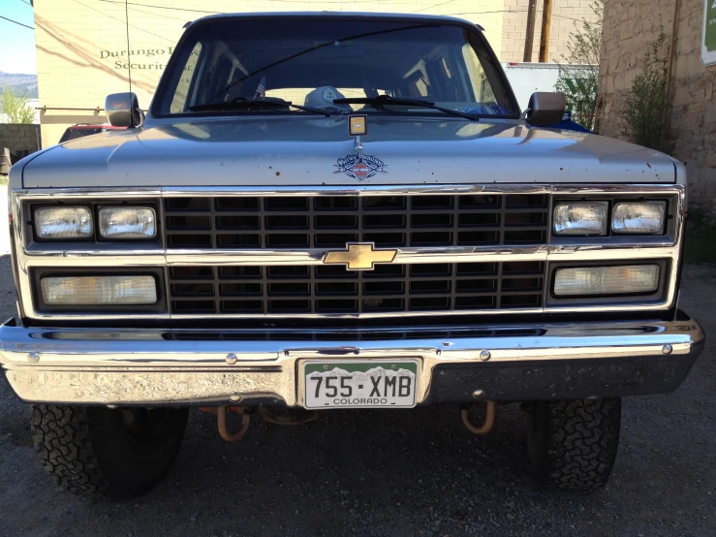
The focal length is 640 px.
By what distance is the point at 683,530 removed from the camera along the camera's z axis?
7.80 ft

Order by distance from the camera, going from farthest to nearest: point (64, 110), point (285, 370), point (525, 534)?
point (64, 110)
point (525, 534)
point (285, 370)

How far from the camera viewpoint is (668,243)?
6.75ft

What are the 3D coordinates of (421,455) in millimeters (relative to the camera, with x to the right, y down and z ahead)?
(292, 853, 2922)

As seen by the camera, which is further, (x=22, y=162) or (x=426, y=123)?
(x=426, y=123)

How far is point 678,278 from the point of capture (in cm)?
211

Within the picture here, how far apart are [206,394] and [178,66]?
1.96 m

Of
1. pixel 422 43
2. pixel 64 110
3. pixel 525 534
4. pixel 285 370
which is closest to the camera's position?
pixel 285 370

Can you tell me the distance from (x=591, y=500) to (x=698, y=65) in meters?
6.93

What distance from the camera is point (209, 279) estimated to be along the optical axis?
2.00 m

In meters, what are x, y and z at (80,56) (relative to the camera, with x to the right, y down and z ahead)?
(-8.68, -6.63, 20.03)

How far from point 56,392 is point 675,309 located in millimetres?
2007

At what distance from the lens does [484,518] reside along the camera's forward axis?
2.45 metres

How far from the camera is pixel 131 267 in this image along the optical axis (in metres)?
1.97

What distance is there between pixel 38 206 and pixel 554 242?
161 cm

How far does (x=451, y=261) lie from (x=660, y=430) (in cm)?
192

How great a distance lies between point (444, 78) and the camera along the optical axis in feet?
10.8

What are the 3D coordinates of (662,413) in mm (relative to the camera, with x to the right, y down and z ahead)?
(1637, 779, 3439)

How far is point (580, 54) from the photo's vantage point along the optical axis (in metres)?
13.8

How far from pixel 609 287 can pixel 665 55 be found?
773 centimetres

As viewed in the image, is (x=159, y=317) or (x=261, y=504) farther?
(x=261, y=504)

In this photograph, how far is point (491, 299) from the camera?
209 cm

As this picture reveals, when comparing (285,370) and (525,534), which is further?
(525,534)
